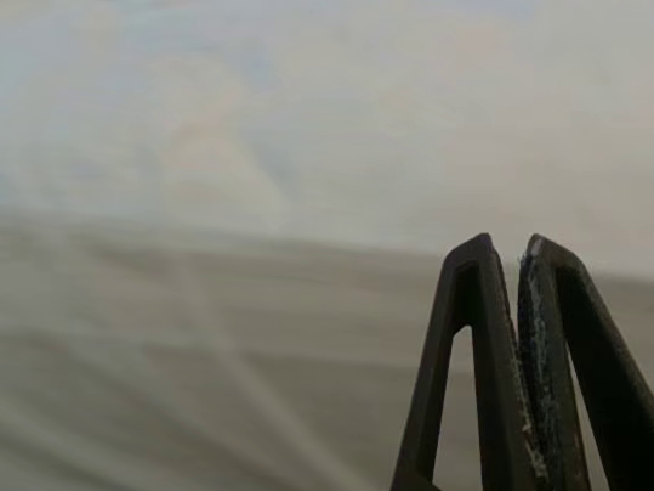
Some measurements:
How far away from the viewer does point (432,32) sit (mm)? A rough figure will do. Around 543 mm.
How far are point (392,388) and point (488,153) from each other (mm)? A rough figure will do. Around 131 mm.
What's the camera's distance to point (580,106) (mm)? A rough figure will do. Around 427 mm.
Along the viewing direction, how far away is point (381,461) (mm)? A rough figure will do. Around 431 mm.
